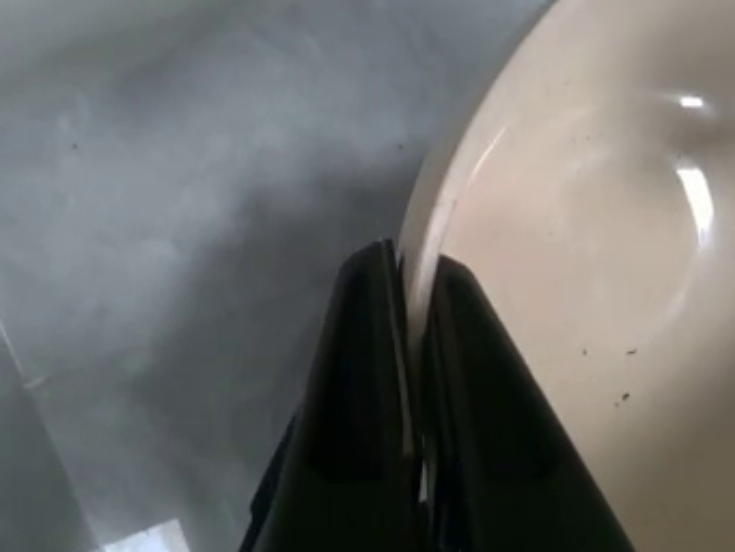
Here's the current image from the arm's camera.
Does pixel (203, 346) fall at a range of less than 1100 millimetres from the camera?
A: No
B: Yes
Answer:
B
Does pixel (242, 326) fall at a range of less than 1200 millimetres from the camera?
A: Yes
B: No
Answer:
A
Does pixel (87, 443) fall at a range of less than 350 millimetres from the camera?
A: No
B: Yes
Answer:
A
Does pixel (313, 80) fall at a range of less than 330 millimetres from the camera?
A: Yes
B: No
Answer:
B
Does pixel (223, 76) fall at a range of less than 830 millimetres from the camera?
A: No
B: Yes
Answer:
B
Does pixel (496, 216) fall at a range of less than 400 millimetres from the camera?
A: No
B: Yes
Answer:
B
What's the camera depth reading for pixel (658, 535)?
A: 79 millimetres
B: 155 millimetres
Answer:
B
I'm wondering how far pixel (313, 80) is from pixel (242, 326).
A: 439 millimetres
B: 234 millimetres
Answer:
B
